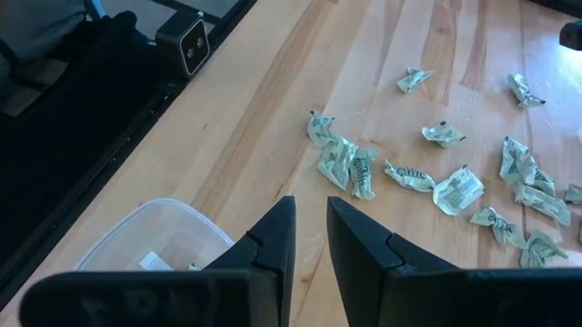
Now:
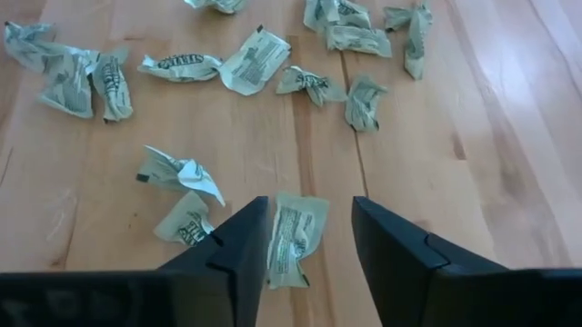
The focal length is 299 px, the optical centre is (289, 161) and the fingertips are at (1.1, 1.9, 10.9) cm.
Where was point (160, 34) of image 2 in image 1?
[392, 145]
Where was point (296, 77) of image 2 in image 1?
[489, 216]
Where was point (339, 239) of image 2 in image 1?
out of view
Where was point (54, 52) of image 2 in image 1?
[335, 139]
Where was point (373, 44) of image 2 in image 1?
[554, 210]
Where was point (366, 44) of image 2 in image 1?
[548, 208]
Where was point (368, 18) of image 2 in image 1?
[554, 188]
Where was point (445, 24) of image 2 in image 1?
out of view
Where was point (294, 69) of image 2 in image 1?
[490, 210]
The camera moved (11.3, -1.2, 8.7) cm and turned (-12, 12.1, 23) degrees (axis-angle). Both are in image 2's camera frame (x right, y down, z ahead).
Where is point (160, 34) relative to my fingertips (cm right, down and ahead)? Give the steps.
Match in image 1: (392, 145)
Lens distortion: small
With the camera's turn undone = (392, 145) rotated by (12, -12.1, -23) degrees = (303, 57)
Parallax in x = 303 − 160 = 143 px
Pixels from centre = 303 − 289 = 14 px
Depth = (focal length × move right − pixels from centre × move ahead) ÷ parallax = (299 × 11.3 − 14 × 8.7) ÷ 143 = (3378.7 − 121.8) ÷ 143 = 3256.9 ÷ 143 = 22.8 cm
Right of the camera = (x − centre x) × depth ÷ focal length = (160 − 289) × 22.8 ÷ 299 = -9.8 cm
Down from the camera = (y − centre y) × depth ÷ focal length = (34 − 161) × 22.8 ÷ 299 = -9.7 cm
Offset = (right, down, depth) − fingertips = (-9.8, -9.7, 22.8) − (1.1, 1.9, 10.9) = (-10.9, -11.6, 11.9) cm
Would the fingertips close on that exact spot? no
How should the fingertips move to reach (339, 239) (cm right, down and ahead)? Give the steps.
Match in image 1: out of view, so can't triangulate
Depth by eye ≈ 18.6 cm
Right of the camera = (x − centre x) × depth ÷ focal length = (339 − 289) × 18.6 ÷ 299 = 3.1 cm
Down from the camera = (y − centre y) × depth ÷ focal length = (239 − 161) × 18.6 ÷ 299 = 4.9 cm
Offset = (right, down, depth) − fingertips = (3.1, 4.9, 18.6) − (1.1, 1.9, 10.9) = (2.0, 3.0, 7.7) cm
Would the fingertips close on that exact spot? no
